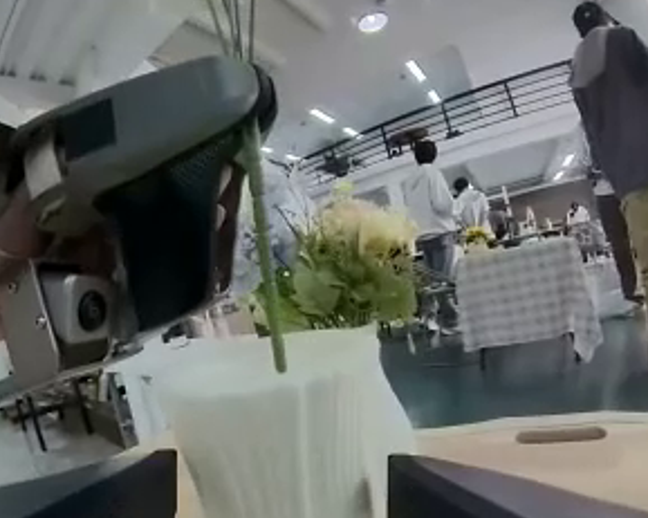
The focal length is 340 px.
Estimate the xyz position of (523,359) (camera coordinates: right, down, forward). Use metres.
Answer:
(1.272, 0.607, 1.949)

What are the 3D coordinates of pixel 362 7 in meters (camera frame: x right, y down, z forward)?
(0.831, -4.888, 5.920)

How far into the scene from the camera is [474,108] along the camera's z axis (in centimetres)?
608.1

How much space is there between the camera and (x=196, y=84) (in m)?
0.109

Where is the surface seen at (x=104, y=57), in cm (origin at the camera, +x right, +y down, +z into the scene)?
(-147.2, -145.0, 191.0)

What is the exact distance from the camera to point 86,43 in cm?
183.1

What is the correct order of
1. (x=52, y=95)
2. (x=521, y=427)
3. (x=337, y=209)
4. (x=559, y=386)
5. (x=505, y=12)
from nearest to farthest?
(x=337, y=209) → (x=521, y=427) → (x=559, y=386) → (x=52, y=95) → (x=505, y=12)

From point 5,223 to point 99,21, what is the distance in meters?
2.575

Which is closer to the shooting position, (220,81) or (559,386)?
(220,81)

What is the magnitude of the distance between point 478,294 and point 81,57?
3.067 m

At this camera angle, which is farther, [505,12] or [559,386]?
[505,12]

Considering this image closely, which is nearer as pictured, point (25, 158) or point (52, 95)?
point (25, 158)

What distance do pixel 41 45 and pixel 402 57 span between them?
20.717 ft

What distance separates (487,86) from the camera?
227.34 inches

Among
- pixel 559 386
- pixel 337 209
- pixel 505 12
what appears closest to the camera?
pixel 337 209

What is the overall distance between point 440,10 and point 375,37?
135.8 cm

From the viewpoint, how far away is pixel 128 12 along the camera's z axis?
1.682m

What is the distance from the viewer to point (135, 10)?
1661 millimetres

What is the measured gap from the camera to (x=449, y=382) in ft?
6.271

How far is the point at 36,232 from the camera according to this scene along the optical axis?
11.4 cm

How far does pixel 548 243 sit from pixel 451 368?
985 millimetres

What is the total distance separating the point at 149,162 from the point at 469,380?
213.0 cm

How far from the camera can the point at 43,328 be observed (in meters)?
0.107
